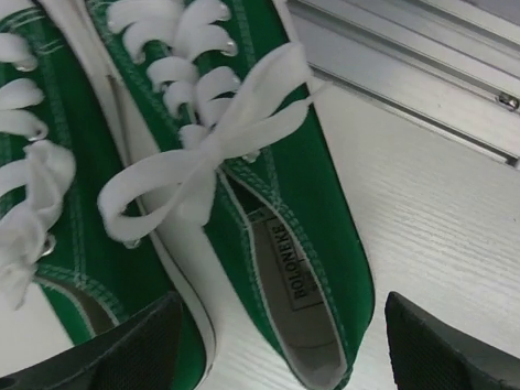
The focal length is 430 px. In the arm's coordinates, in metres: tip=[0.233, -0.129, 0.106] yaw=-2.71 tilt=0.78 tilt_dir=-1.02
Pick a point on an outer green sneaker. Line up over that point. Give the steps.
Outer green sneaker: pixel (202, 50)
Spot straight below the gripper: (295, 273)
Offset right in the image ≈ -0.035 m
Offset up in the image ≈ 0.094 m
Image right, in the arm's axes = (cos(yaw), sin(yaw)) = (cos(-2.71), sin(-2.71)) = (-0.908, -0.418)
Image up, in the arm's axes = (-sin(yaw), cos(yaw)) = (0.418, -0.908)
Move = offset right · image right + offset up · image up = -0.035 · (-0.908, -0.418) + 0.094 · (0.418, -0.908) = (0.071, -0.071) m
New position = tip + move = (0.233, -0.129) + (0.071, -0.071) = (0.304, -0.200) m
Length of the move = √(0.071² + (-0.071)²) = 0.100 m
Lined up to begin with (within 0.02 m)? 0.100 ≥ 0.02, so no
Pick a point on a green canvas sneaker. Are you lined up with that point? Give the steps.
Green canvas sneaker: pixel (18, 107)
Spot straight below the gripper: (295, 273)
Offset right in the image ≈ -0.115 m
Offset up in the image ≈ 0.074 m
Image right, in the arm's axes = (cos(yaw), sin(yaw)) = (cos(-2.71), sin(-2.71)) = (-0.908, -0.418)
Image up, in the arm's axes = (-sin(yaw), cos(yaw)) = (0.418, -0.908)
Move = offset right · image right + offset up · image up = -0.115 · (-0.908, -0.418) + 0.074 · (0.418, -0.908) = (0.135, -0.019) m
New position = tip + move = (0.233, -0.129) + (0.135, -0.019) = (0.368, -0.148) m
Length of the move = √(0.135² + (-0.019)²) = 0.136 m
Lined up (within 0.02 m)? 0.136 ≥ 0.02, so no
